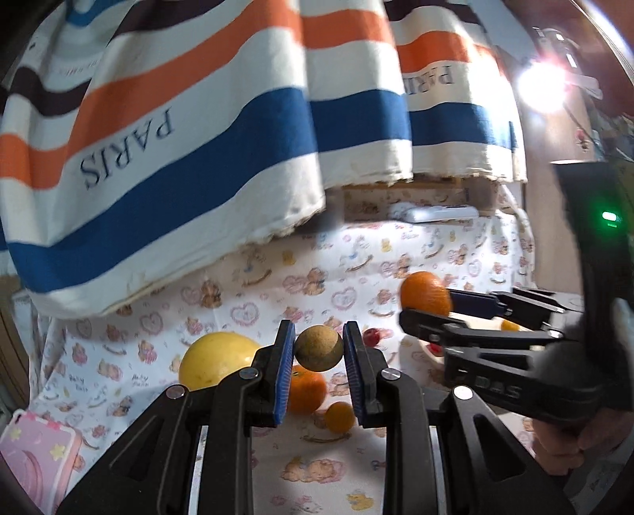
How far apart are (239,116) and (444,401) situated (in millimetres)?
231

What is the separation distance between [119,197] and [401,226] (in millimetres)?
355

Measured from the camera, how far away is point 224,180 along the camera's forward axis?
0.195 meters

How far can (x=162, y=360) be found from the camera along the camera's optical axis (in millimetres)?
261

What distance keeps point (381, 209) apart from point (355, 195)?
5.4cm

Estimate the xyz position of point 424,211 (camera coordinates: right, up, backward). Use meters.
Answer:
(0.162, 0.078, -0.330)

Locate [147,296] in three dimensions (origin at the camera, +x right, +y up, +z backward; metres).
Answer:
(-0.214, -0.041, -0.256)

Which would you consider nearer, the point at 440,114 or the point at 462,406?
the point at 462,406

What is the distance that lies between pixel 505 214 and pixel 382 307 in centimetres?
35.3

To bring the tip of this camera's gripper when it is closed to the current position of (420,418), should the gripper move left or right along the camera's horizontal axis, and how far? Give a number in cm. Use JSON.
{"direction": "right", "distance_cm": 2.9}

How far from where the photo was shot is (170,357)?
0.266 meters

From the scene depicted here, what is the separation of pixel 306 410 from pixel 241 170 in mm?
212

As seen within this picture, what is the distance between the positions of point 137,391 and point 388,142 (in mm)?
420

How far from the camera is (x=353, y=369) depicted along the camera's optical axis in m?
0.084

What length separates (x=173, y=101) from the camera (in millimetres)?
179

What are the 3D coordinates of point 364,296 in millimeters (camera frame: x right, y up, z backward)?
(68, -45, -330)

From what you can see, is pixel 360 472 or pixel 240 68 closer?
pixel 360 472

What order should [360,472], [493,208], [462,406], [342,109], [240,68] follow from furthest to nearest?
[493,208] → [342,109] → [240,68] → [360,472] → [462,406]

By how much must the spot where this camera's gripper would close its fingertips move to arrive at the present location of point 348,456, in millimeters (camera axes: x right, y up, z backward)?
(26, -118, -16)

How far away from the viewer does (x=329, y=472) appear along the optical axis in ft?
0.439

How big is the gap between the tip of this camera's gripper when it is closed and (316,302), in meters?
0.183

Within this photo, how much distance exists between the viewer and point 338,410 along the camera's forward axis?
0.573 feet

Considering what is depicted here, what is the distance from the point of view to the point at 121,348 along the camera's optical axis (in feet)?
0.797

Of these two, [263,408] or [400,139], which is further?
[400,139]

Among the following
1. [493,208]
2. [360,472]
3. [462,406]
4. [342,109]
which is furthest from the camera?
[493,208]

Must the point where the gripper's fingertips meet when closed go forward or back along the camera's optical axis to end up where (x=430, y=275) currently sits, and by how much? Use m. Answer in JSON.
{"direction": "forward", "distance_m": 0.036}

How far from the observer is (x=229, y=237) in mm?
206
